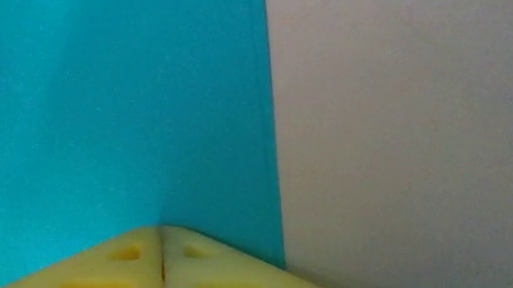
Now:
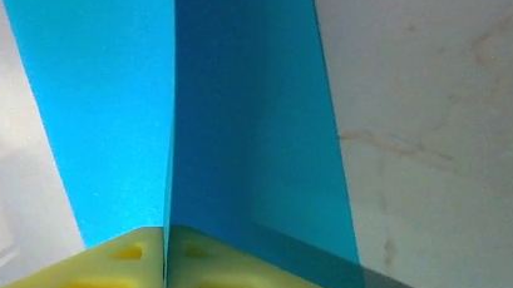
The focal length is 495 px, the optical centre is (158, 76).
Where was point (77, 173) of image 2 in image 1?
out of view
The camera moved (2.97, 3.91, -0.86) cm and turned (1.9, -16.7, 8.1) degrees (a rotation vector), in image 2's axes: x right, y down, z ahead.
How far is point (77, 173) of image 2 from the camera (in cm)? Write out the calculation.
Match in image 1: out of view, so can't triangulate
Depth by eye ≈ 14.6 cm
